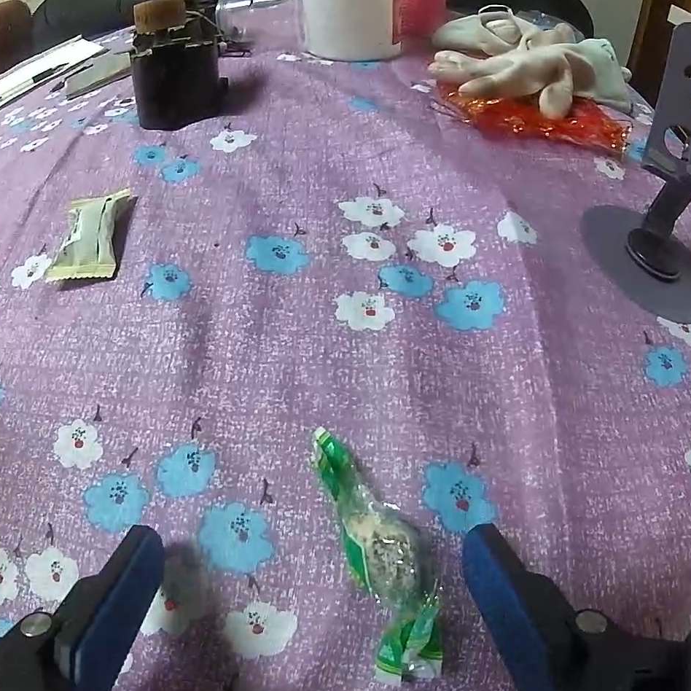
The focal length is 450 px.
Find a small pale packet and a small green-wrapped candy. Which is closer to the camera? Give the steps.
Small pale packet: at (87, 251), depth: about 17.4 cm
Small green-wrapped candy: at (383, 547), depth: about 10.2 cm
Comparison: 10.2 < 17.4
Closer to the camera: small green-wrapped candy
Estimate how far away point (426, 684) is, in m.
0.099
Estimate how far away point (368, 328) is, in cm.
15.4
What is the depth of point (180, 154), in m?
0.219
